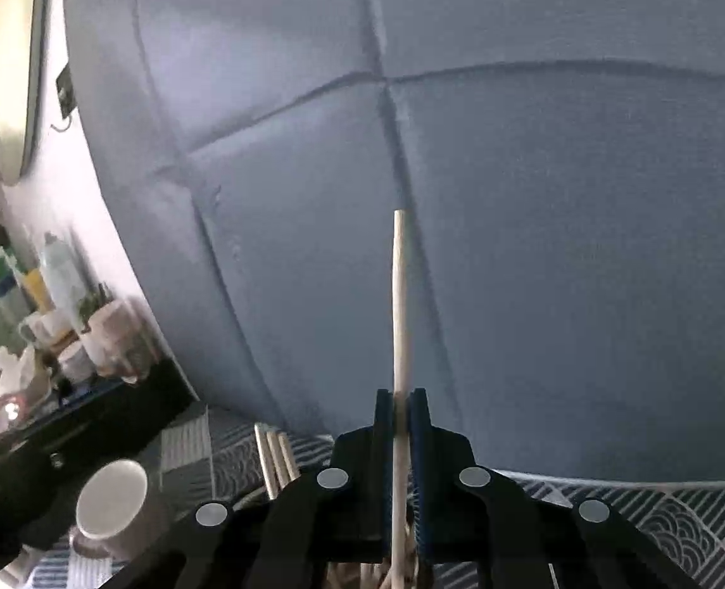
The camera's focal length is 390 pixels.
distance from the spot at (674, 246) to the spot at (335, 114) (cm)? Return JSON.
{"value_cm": 19.7}
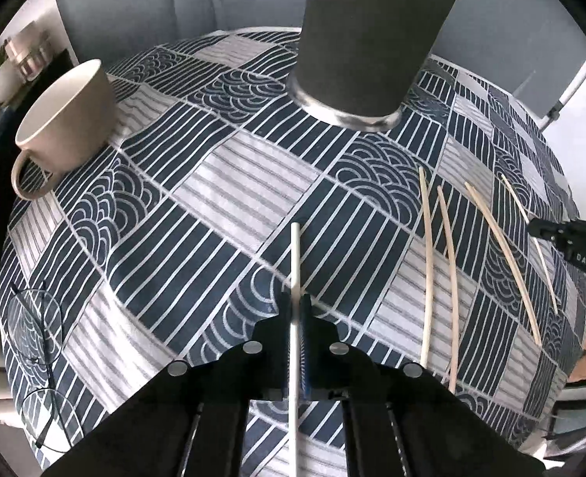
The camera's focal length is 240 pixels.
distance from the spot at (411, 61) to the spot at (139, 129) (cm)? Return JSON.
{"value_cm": 22.6}
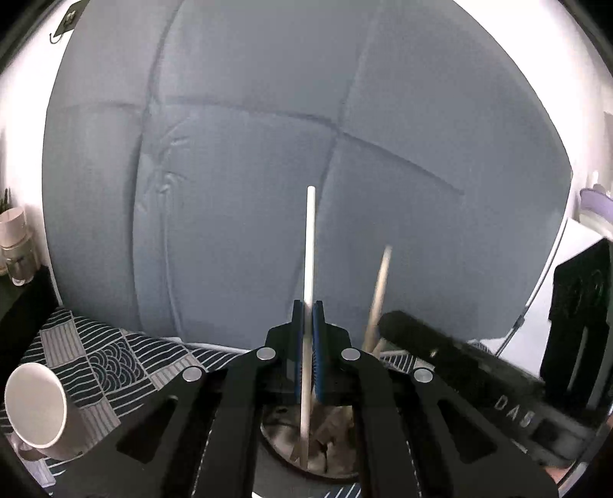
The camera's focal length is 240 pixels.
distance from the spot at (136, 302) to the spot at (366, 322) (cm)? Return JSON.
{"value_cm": 33.1}
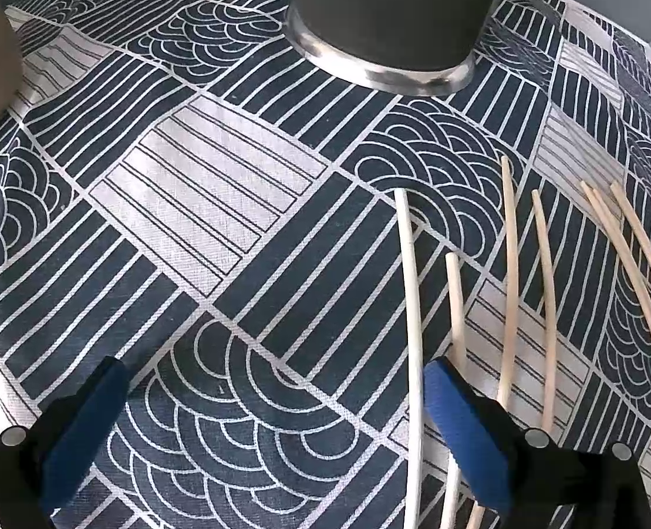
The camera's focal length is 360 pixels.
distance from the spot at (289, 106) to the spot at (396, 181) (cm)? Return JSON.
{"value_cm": 5.9}
